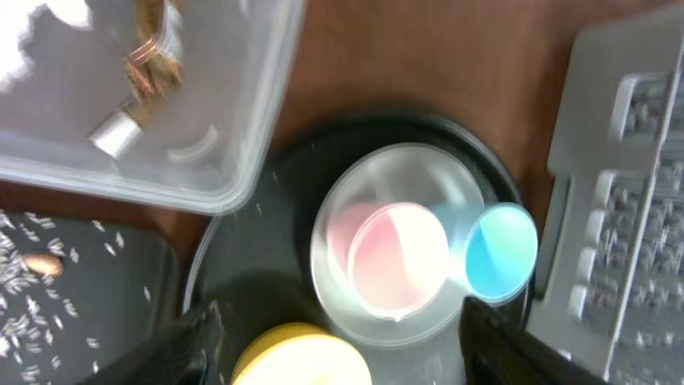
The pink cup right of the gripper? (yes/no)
Yes

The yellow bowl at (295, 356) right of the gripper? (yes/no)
No

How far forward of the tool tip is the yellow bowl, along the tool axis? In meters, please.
About 0.110 meters.

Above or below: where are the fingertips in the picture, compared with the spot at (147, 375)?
Above.

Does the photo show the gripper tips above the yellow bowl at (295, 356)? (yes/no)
Yes.

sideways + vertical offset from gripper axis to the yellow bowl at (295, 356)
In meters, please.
0.035 meters to the left; 0.154 meters down.

